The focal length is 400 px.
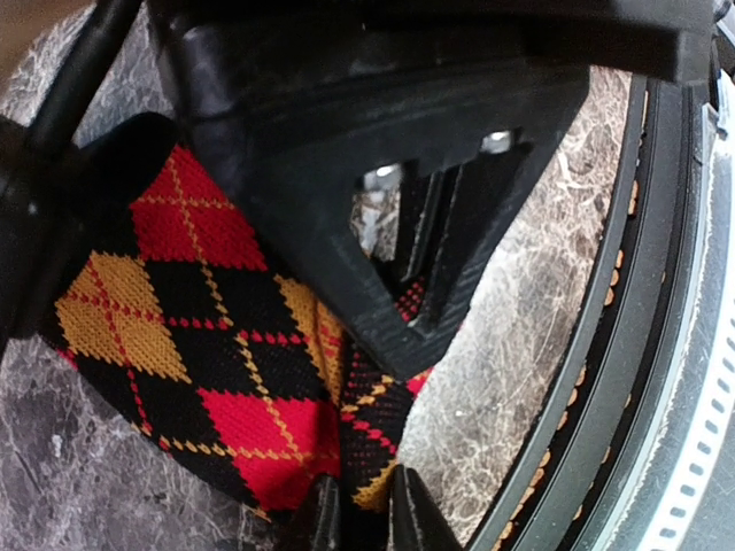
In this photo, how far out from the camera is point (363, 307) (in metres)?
0.067

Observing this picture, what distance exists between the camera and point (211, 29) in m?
0.027

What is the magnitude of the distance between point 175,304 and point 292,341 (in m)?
0.034

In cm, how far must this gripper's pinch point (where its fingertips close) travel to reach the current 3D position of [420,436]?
2.9

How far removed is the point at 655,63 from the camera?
0.030 m

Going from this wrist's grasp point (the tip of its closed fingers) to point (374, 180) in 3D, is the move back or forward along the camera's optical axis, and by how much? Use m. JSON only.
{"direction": "back", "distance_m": 0.042}

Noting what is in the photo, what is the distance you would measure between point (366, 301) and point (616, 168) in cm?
14.1

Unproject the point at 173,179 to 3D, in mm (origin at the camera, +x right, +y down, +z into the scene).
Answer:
(-53, -28, 103)

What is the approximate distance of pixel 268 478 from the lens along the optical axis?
9.5 centimetres

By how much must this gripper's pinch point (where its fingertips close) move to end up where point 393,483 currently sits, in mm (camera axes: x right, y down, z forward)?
(6, -6, -12)

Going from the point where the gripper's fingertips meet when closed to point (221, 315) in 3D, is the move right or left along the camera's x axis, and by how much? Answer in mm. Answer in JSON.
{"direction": "left", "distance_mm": 39}

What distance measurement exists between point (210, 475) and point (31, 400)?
0.233ft

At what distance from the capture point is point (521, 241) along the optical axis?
0.417 ft

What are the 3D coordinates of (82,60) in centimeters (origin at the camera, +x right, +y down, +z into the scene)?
(-3.5, -2.7, 3.6)

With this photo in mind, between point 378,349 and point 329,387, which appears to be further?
point 329,387

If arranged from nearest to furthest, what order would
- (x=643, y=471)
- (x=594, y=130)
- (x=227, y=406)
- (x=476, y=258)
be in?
(x=476, y=258) < (x=227, y=406) < (x=643, y=471) < (x=594, y=130)

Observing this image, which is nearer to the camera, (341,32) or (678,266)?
(341,32)

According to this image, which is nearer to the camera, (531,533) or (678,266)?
(531,533)

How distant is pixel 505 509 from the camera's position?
0.113 metres

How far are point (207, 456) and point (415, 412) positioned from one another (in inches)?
2.43

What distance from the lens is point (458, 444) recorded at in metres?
0.114

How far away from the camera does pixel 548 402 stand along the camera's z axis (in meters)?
0.121

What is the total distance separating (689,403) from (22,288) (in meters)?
0.215

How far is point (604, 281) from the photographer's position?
13.0cm

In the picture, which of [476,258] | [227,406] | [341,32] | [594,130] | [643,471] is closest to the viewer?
[341,32]

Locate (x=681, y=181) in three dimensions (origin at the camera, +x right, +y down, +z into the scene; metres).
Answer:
(0.161, -0.047, 0.146)

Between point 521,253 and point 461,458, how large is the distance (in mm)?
71
